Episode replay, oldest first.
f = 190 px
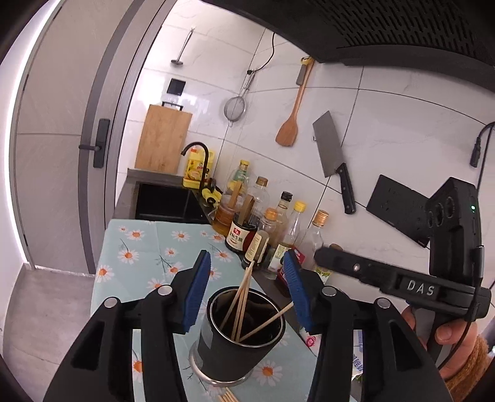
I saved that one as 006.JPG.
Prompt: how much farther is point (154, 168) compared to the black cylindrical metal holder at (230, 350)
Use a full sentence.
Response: The difference in camera distance, point (154, 168) minus the black cylindrical metal holder at (230, 350), is 31.6 inches.

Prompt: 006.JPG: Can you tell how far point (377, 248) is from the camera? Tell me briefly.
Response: The camera is separated from point (377, 248) by 13.8 inches.

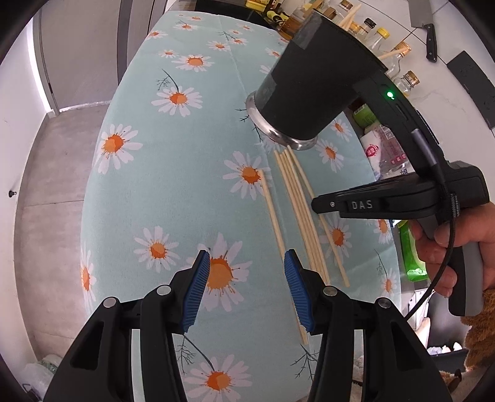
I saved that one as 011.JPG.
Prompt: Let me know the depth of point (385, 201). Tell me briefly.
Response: Measured from the camera, point (385, 201) is 3.9 inches away.

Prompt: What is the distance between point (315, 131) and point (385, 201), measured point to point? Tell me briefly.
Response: Point (315, 131) and point (385, 201) sit about 6.3 inches from each other.

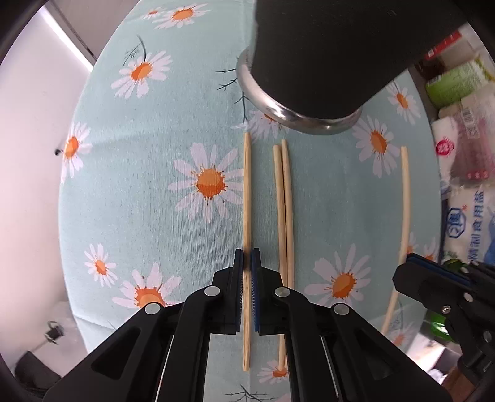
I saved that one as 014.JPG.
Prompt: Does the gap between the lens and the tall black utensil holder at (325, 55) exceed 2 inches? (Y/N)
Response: Y.

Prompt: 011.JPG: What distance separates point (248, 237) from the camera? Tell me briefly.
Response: The z-distance from the camera to point (248, 237) is 6.9 inches.

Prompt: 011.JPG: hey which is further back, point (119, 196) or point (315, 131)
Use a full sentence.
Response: Depth comparison of point (119, 196) and point (315, 131): the farther is point (315, 131).

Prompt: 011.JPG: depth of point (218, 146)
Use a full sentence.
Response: Judging by eye, point (218, 146) is 7.7 inches from the camera.

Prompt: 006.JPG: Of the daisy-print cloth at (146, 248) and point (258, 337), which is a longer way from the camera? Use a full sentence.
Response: When the daisy-print cloth at (146, 248) and point (258, 337) are compared by camera distance, the farther is the daisy-print cloth at (146, 248).

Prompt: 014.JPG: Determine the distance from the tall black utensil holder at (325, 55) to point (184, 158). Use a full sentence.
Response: The tall black utensil holder at (325, 55) and point (184, 158) sit about 4.4 inches from each other.

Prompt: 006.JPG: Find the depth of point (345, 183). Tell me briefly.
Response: Point (345, 183) appears at a camera distance of 16.5 inches.

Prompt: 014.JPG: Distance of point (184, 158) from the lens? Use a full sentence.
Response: The estimated depth of point (184, 158) from the camera is 5.0 inches.

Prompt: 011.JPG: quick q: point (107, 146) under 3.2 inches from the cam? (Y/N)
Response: N.

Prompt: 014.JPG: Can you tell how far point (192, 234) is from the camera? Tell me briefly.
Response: The range from the camera to point (192, 234) is 5.0 inches.

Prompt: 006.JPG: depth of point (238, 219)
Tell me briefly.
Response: The camera's distance to point (238, 219) comes out to 23.7 inches.

